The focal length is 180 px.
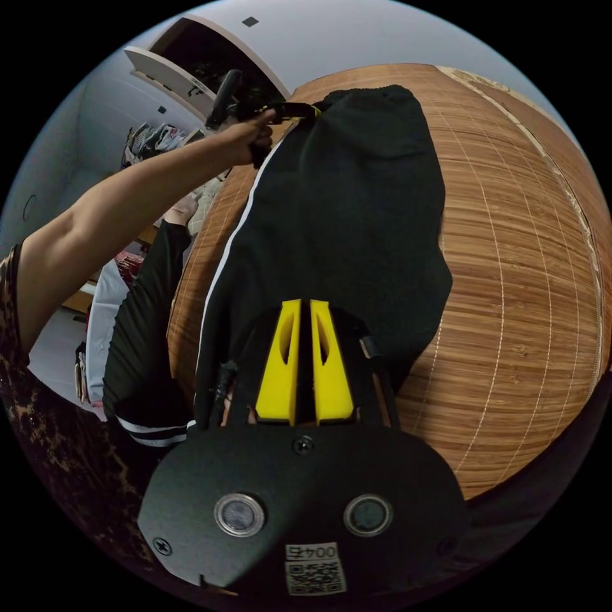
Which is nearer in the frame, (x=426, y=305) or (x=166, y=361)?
(x=426, y=305)

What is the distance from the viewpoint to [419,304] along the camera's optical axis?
146 mm

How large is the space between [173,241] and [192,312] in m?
0.388

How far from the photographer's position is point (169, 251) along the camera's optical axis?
0.484 m

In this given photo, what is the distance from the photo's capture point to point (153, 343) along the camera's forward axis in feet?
1.148

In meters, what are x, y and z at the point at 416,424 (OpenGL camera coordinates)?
(0.102, -0.107, -0.130)

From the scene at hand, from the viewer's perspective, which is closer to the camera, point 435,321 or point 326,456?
point 326,456

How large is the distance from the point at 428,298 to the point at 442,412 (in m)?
0.109

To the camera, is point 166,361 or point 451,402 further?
point 166,361

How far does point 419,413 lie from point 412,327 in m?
0.083

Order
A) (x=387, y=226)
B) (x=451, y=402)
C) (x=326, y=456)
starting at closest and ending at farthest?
1. (x=326, y=456)
2. (x=451, y=402)
3. (x=387, y=226)

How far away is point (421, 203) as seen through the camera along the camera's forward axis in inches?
6.11

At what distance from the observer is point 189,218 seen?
57.4 centimetres

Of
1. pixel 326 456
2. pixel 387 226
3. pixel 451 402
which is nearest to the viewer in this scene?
pixel 326 456

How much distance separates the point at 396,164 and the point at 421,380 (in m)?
0.263

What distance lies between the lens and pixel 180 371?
0.326 metres

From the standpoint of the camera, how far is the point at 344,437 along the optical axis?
0.047 meters

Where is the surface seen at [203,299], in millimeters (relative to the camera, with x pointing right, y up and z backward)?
(-212, 24, -322)

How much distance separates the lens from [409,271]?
0.507 feet

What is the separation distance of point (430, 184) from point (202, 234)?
0.498 meters

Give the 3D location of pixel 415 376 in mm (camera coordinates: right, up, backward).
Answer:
(99, -60, -142)

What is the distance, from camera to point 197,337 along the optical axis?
12.08 inches

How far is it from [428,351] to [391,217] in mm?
144
